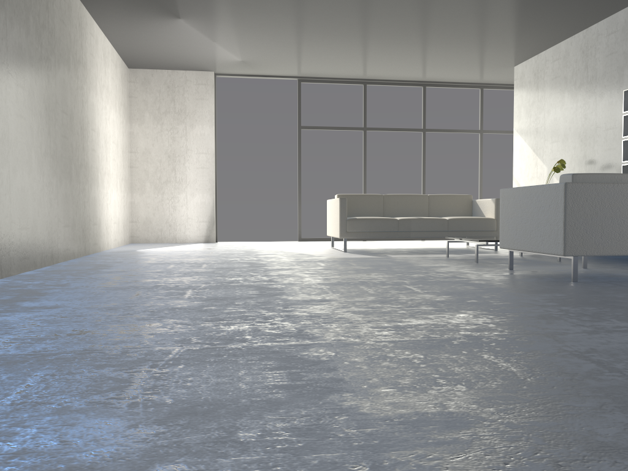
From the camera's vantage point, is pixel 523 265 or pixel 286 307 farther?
pixel 523 265

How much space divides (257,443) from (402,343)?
0.84 m

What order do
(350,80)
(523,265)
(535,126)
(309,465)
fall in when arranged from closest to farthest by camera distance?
(309,465)
(523,265)
(535,126)
(350,80)

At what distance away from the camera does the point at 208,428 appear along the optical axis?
3.35 ft

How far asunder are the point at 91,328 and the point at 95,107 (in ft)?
15.0

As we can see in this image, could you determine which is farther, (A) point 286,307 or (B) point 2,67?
(B) point 2,67

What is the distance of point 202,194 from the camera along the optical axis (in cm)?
797

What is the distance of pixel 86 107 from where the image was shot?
5.52 metres

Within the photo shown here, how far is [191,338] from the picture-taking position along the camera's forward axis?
177 centimetres

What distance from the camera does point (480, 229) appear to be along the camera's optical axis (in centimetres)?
609

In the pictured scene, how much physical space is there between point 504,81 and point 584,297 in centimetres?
671

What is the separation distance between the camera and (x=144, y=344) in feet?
5.56

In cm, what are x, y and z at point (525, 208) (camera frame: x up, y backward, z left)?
(18, -364, -142)

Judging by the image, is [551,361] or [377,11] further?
[377,11]

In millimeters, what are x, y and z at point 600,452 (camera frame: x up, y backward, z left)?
(-366, -919, -484)

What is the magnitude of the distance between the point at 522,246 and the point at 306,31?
379cm

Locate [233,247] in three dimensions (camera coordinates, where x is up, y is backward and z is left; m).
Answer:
(-0.15, -6.84, 1.01)

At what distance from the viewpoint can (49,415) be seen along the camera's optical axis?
1092 millimetres

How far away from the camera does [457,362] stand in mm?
1483

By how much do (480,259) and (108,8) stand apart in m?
4.42

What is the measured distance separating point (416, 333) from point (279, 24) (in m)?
4.98

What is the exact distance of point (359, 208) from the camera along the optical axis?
6.50 metres

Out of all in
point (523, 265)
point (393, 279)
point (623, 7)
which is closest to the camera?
point (393, 279)
